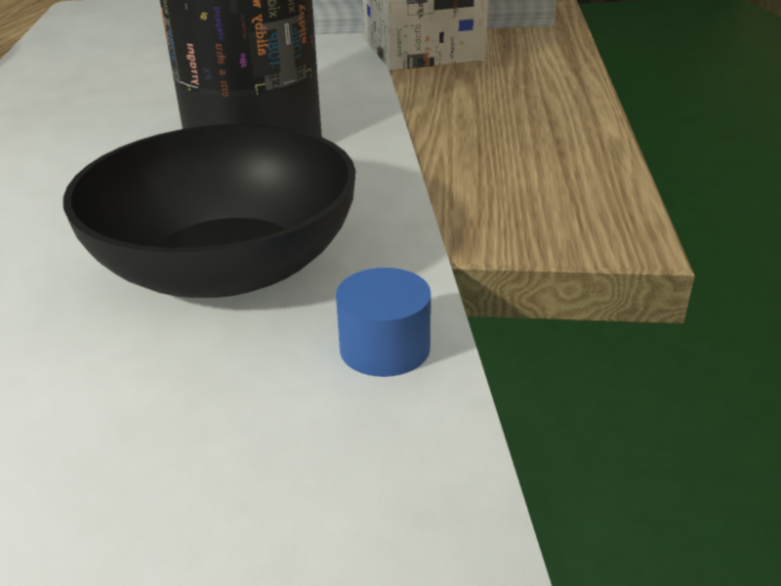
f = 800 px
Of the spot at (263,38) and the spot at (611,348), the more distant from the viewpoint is the spot at (611,348).
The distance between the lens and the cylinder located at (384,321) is 26.3cm.
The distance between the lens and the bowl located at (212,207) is 36.6cm.
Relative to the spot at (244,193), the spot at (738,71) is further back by 260.9cm.
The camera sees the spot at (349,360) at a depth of 27.9cm.
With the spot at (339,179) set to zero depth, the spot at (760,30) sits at 306.3cm.
